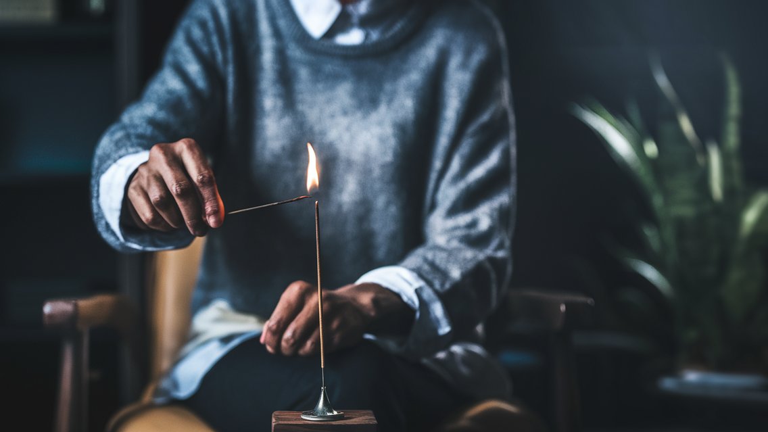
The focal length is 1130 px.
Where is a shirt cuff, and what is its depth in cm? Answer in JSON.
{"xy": [412, 298], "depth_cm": 134.1}
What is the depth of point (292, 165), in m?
1.48
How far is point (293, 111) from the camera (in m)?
1.49
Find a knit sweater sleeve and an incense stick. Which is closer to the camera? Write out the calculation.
Knit sweater sleeve: at (470, 199), depth ~ 146.3 cm
Incense stick: at (319, 286), depth ~ 108.8 cm
Comparison: 108.8 < 146.3
Closer to the camera: incense stick
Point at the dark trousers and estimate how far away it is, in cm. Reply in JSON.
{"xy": [299, 390], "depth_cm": 129.3}
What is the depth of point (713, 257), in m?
1.84
